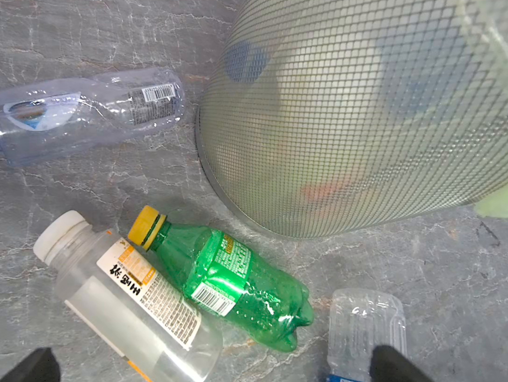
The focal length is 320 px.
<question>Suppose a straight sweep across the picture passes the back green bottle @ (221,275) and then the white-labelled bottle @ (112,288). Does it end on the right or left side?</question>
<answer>left</answer>
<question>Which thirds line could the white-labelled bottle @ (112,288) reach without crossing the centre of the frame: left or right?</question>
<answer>left</answer>
